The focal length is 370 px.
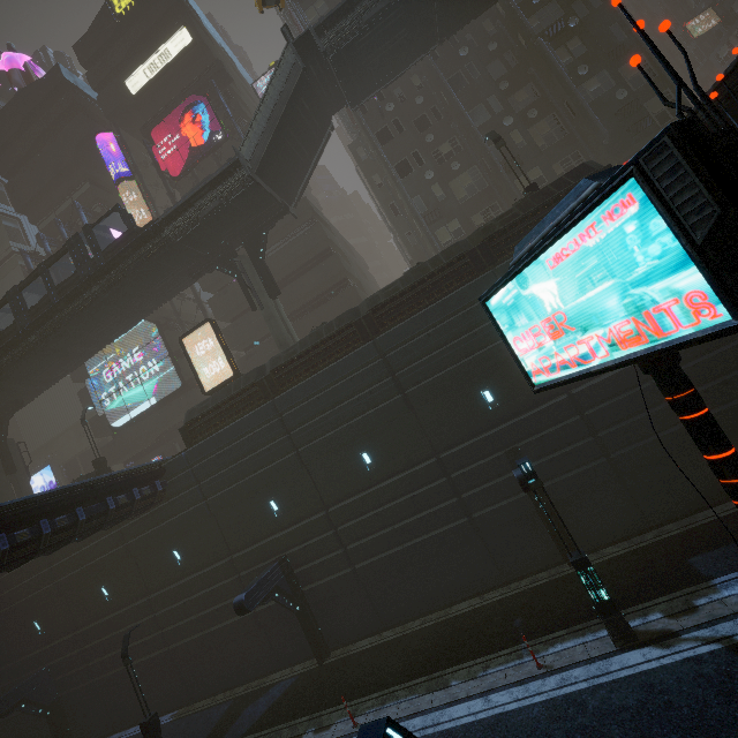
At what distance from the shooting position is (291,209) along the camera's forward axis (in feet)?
78.4

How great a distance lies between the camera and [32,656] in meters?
22.5

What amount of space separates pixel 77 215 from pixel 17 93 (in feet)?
48.7

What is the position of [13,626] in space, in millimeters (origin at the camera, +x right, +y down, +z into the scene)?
(-22430, 16250, 23266)

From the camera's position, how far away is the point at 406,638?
15.5 m

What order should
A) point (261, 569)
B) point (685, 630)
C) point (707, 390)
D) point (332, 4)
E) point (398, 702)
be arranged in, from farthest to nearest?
1. point (332, 4)
2. point (261, 569)
3. point (707, 390)
4. point (398, 702)
5. point (685, 630)

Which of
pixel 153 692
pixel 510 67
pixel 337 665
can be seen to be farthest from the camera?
pixel 510 67

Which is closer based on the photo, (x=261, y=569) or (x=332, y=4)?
(x=261, y=569)

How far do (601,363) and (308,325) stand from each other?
26.9 m

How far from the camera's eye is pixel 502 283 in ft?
15.2

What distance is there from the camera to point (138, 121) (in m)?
37.2

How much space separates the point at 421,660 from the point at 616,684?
22.5ft

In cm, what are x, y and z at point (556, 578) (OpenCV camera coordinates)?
(725, 810, 1427)

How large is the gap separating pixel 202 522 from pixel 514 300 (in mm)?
20527

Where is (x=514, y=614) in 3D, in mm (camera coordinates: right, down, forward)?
(5352, 8991, 13539)

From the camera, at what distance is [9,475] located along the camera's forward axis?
29.1 meters

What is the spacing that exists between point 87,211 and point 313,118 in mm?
30050

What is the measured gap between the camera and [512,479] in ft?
50.4

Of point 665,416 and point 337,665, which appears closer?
point 665,416

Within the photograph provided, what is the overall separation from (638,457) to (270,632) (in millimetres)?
18665

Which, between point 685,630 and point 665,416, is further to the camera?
point 665,416

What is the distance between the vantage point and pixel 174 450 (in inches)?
1291

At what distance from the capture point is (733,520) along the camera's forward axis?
1245cm
